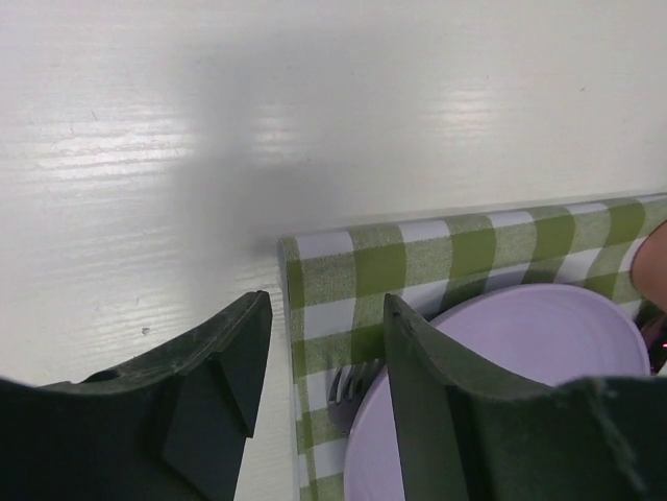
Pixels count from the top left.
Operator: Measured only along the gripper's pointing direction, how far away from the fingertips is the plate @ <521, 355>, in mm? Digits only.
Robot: 26
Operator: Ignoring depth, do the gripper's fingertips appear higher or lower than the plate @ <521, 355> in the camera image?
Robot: higher
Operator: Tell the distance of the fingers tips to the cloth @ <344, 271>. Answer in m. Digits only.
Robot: 0.041
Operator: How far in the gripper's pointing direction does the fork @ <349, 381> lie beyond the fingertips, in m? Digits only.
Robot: 0.005
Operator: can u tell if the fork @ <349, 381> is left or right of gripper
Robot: right
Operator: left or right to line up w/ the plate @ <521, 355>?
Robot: right
